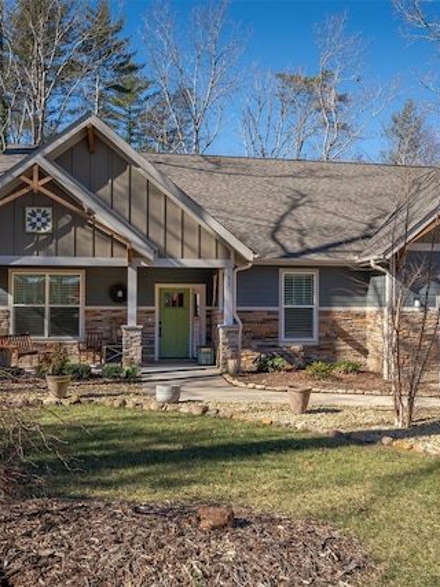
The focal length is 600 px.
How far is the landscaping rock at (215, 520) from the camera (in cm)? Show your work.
Opposite edges: (196, 518), (234, 518)
Physical size ~ 30.2 cm
Size in pixels = 234 - 196 = 38 px
Distance from the camera = focal length * physical size / size in pixels = 600 * 30.2 / 38 = 476.8 cm
